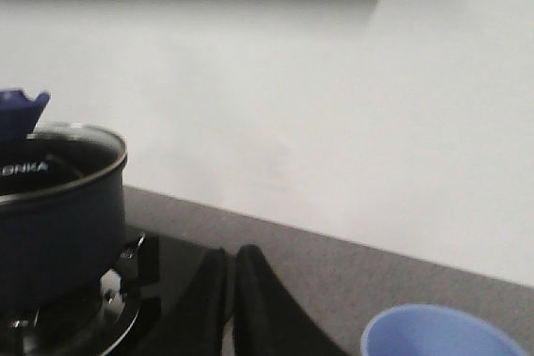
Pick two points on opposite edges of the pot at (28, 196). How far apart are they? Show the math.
Real size: about 15.5 cm
Opposite edges: (29, 100), (29, 309)
Size in pixels = 309 - 100 = 209 px
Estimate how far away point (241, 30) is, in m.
0.549
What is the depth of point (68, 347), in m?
0.370
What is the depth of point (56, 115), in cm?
71.9
